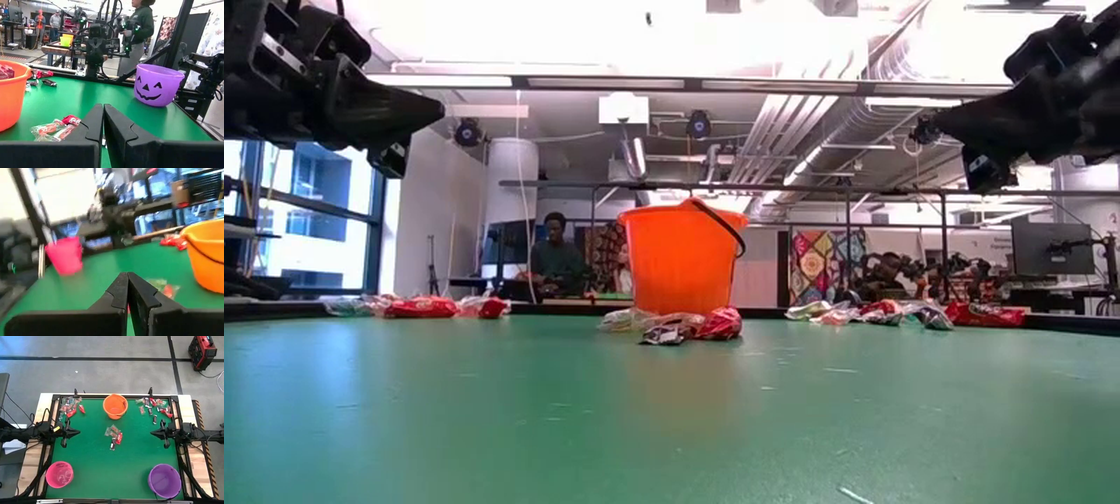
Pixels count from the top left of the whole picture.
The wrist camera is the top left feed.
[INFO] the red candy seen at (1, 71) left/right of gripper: left
